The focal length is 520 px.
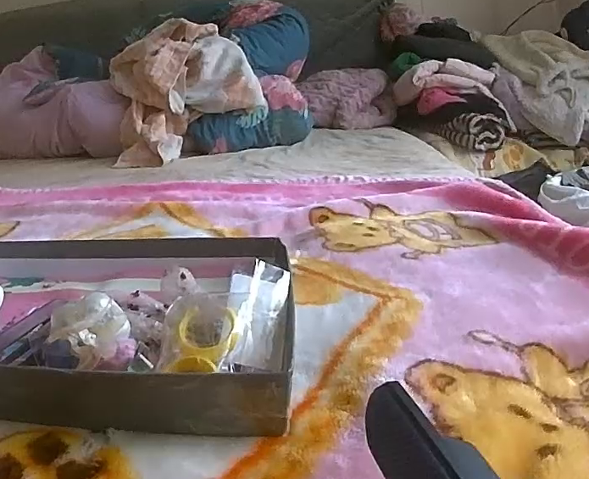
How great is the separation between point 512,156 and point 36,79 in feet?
5.757

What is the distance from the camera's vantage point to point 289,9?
1.497 metres

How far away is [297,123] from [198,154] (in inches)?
10.81

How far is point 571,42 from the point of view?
1763 mm

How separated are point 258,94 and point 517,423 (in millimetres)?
1140

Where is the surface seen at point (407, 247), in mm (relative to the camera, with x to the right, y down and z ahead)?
(119, 9, 537)

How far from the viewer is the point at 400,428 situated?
0.339ft

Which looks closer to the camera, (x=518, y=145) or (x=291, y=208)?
(x=291, y=208)

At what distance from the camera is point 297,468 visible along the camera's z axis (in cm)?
23.2

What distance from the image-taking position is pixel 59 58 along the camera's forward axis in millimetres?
1867

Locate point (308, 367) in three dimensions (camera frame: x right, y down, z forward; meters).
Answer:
(0.011, 0.081, 0.328)

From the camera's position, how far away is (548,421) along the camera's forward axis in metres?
0.257

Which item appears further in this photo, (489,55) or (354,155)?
(489,55)

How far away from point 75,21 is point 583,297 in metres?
2.200

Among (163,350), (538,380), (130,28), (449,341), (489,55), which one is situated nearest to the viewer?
(163,350)

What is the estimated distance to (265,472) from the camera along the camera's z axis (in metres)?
0.230

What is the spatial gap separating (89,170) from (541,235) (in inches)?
39.11

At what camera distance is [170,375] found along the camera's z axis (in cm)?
24.2

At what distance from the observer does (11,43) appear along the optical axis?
1953 millimetres

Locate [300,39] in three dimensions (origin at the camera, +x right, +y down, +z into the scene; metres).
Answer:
(0.040, -0.596, 1.491)

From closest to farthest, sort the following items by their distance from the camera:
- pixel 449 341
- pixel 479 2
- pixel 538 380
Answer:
pixel 538 380, pixel 449 341, pixel 479 2

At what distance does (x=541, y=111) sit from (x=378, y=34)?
781 millimetres

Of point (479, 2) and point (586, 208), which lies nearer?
point (586, 208)
